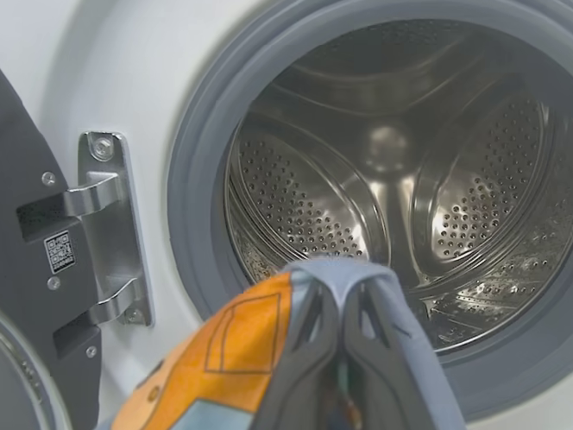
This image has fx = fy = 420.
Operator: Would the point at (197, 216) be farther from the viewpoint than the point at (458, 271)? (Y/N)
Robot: N
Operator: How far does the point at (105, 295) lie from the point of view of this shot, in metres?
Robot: 0.299 meters
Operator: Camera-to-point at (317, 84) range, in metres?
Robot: 0.509 meters
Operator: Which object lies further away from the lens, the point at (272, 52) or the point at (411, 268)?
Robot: The point at (411, 268)
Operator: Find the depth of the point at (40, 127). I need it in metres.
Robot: 0.263 meters
